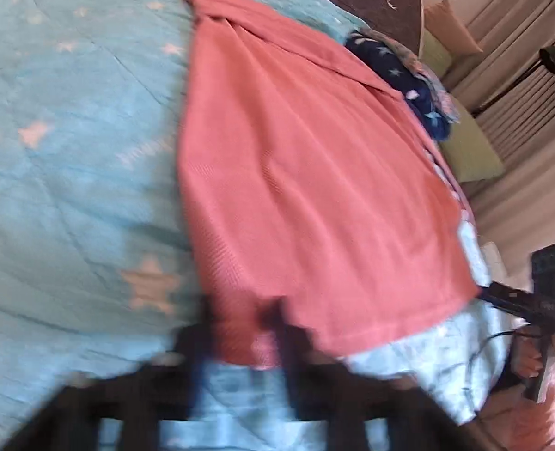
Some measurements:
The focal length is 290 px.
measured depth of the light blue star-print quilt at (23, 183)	103 mm
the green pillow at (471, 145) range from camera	1017 mm
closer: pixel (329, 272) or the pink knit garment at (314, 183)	pixel (329, 272)
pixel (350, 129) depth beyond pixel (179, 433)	179 mm
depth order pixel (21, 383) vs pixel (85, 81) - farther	pixel (85, 81)
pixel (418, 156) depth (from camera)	361 mm
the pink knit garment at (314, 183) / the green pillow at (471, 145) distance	1233 mm
